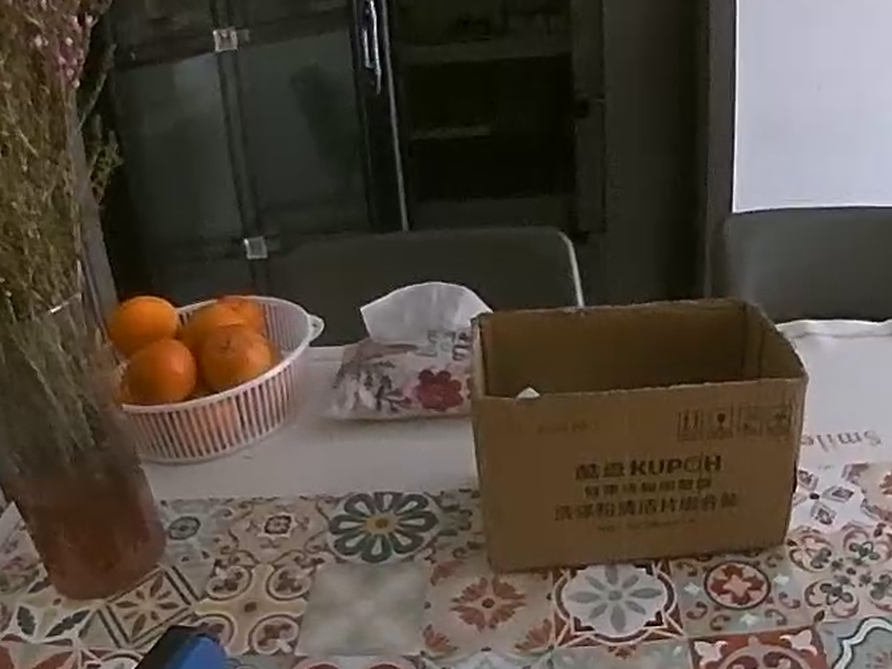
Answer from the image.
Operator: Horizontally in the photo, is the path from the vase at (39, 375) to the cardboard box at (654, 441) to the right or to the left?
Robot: Right.
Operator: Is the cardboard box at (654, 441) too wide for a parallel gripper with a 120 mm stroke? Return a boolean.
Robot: True
